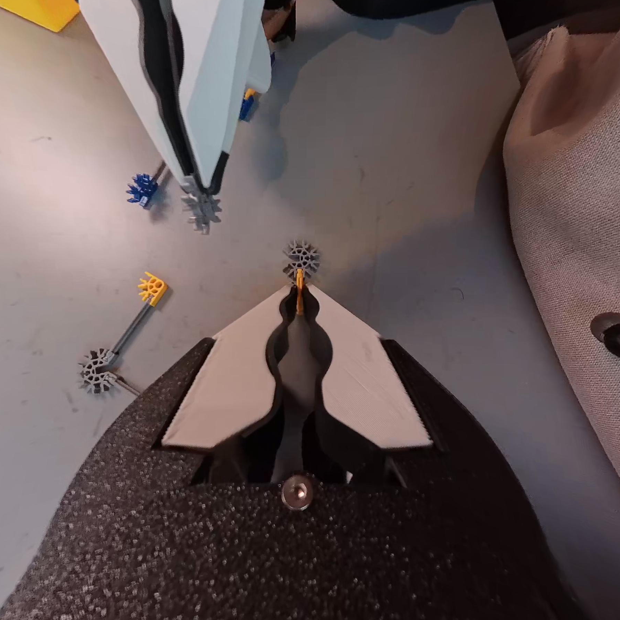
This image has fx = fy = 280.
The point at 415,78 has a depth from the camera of 19.2 cm.
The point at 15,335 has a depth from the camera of 14.5 cm.
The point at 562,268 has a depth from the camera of 13.3 cm.
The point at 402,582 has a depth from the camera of 4.1 cm.
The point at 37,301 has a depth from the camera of 15.0 cm.
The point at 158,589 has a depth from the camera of 3.9 cm.
